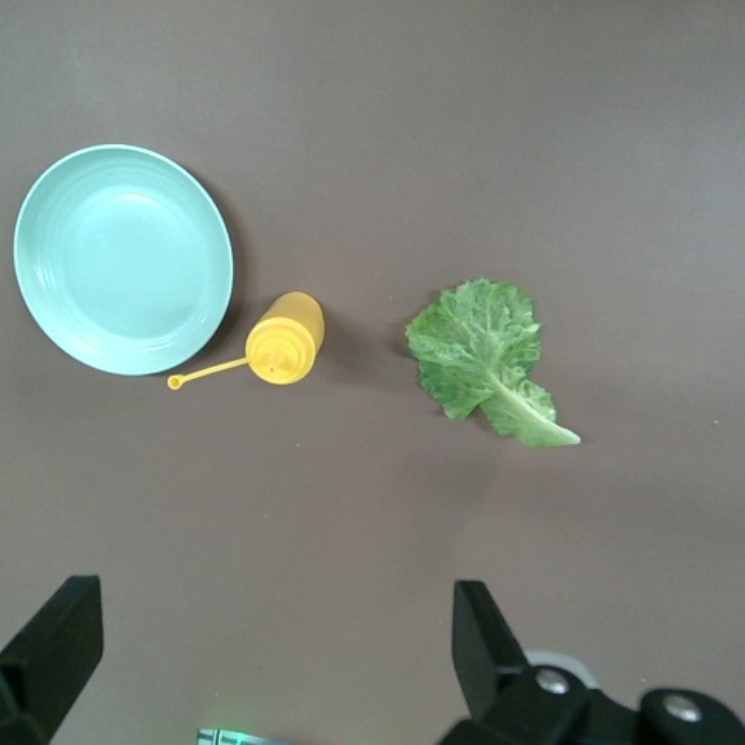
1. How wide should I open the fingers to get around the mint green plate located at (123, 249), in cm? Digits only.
19.6
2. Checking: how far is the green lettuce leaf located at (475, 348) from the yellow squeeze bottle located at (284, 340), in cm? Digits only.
19.6
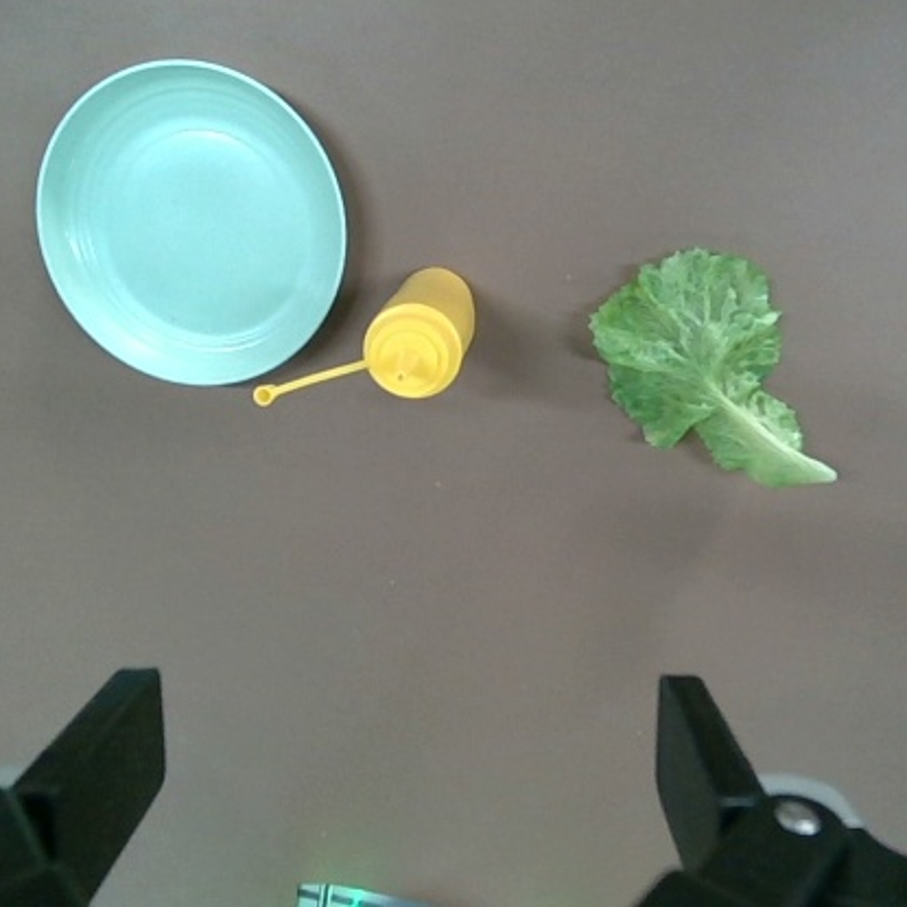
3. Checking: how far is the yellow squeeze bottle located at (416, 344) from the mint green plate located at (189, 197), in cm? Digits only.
22.8
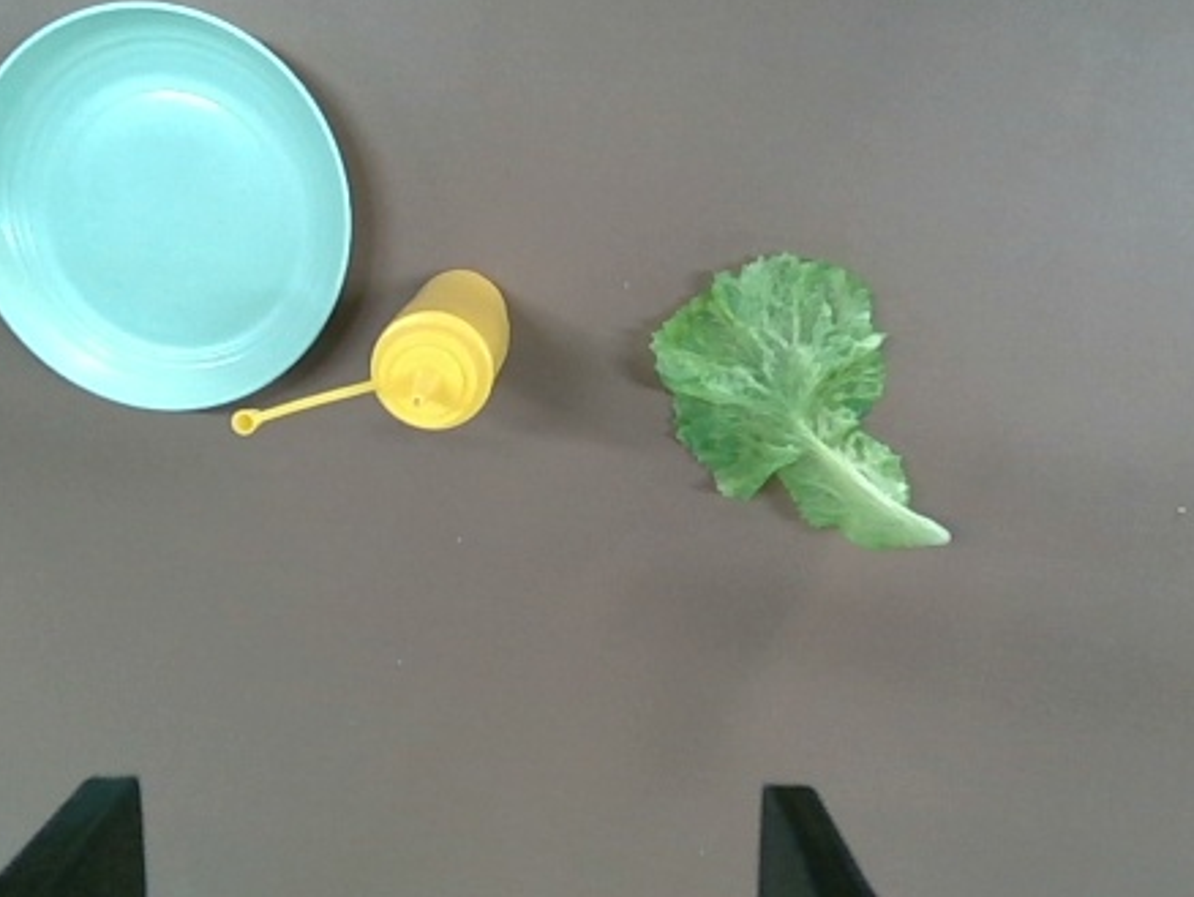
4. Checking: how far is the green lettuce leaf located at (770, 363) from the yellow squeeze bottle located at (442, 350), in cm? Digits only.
19.4
